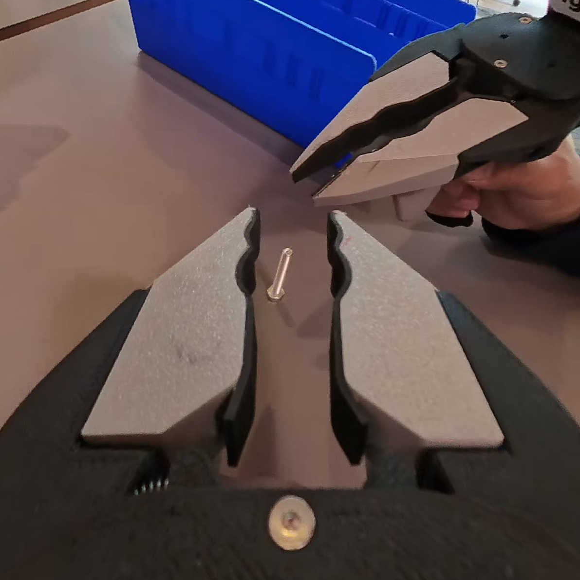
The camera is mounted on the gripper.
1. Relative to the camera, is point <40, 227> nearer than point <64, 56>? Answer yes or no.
yes
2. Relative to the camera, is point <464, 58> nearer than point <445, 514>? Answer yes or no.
no
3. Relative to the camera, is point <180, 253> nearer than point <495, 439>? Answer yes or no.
no
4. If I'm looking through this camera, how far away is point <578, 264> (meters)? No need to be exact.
0.29
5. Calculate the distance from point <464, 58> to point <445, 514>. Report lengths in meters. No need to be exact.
0.21
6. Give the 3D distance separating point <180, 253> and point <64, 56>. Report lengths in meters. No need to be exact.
0.28
